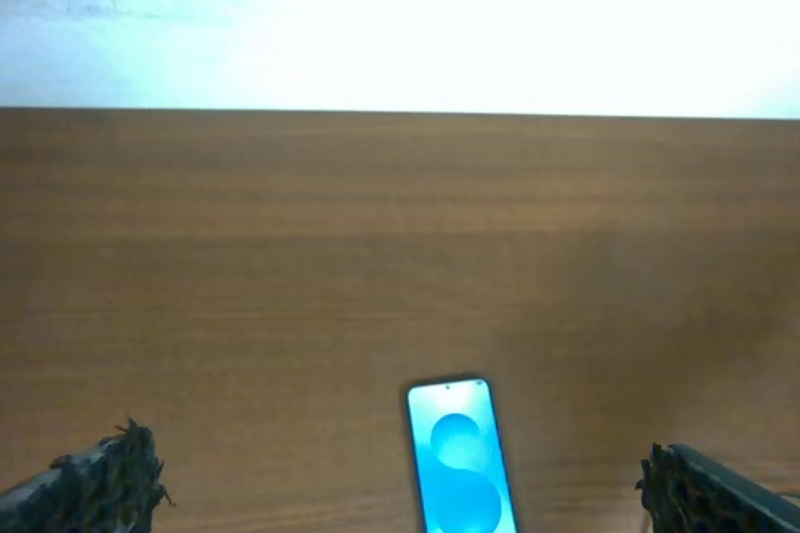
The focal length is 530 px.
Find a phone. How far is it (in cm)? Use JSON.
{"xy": [455, 440], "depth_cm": 45.5}
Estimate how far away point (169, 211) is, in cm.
51.3
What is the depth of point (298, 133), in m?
0.563
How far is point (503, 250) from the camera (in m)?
0.537
